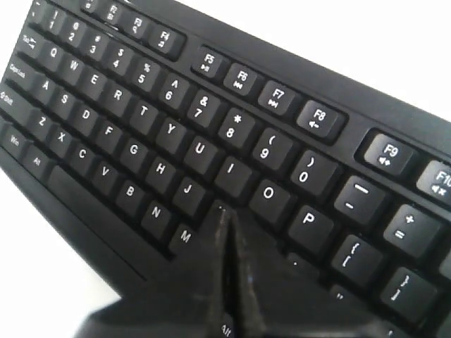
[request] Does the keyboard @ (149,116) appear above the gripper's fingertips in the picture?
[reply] yes
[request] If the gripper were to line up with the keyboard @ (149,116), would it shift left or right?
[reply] left
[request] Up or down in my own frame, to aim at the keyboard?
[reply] up
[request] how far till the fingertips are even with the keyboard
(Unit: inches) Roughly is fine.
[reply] 3 inches
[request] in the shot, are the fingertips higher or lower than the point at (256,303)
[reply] higher
